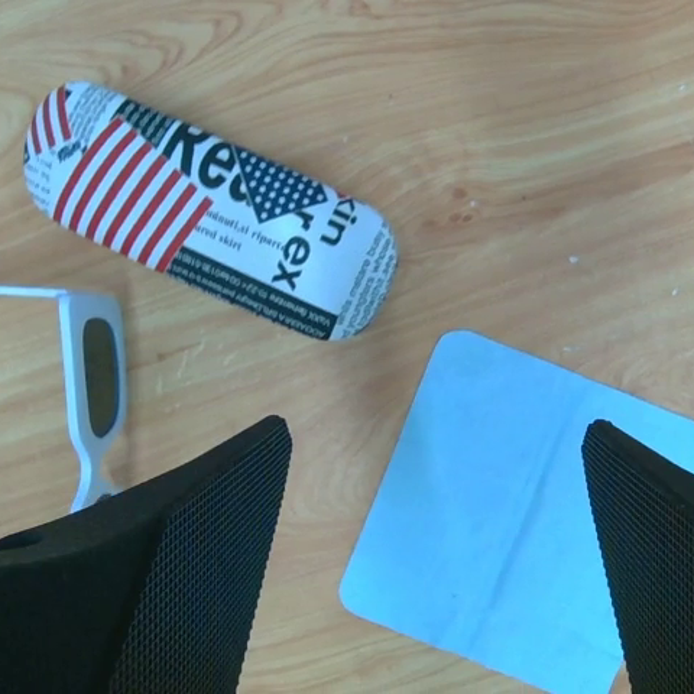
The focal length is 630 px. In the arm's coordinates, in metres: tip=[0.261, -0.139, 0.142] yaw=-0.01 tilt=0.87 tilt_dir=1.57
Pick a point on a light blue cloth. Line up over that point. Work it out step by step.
Light blue cloth: at (476, 577)
Spot straight below the gripper: (440, 392)
Offset right in the image ≈ 0.018 m
Offset up in the image ≈ -0.085 m
Image right, in the arm's axes = (cos(yaw), sin(yaw)) = (cos(-0.01), sin(-0.01)) = (1.000, -0.010)
Image up, in the arm's axes = (-sin(yaw), cos(yaw)) = (0.010, 1.000)
Move = offset right * image right + offset up * image up = 0.018 * (1.000, -0.010) + (-0.085) * (0.010, 1.000) = (0.017, -0.085) m
Target = tip + move = (0.261, -0.139) + (0.017, -0.085) = (0.278, -0.224) m
Length of the move = sqrt(0.017^2 + (-0.085)^2) = 0.087 m
Lined up to begin with (within 0.02 m)? 0.087 >= 0.02, so no
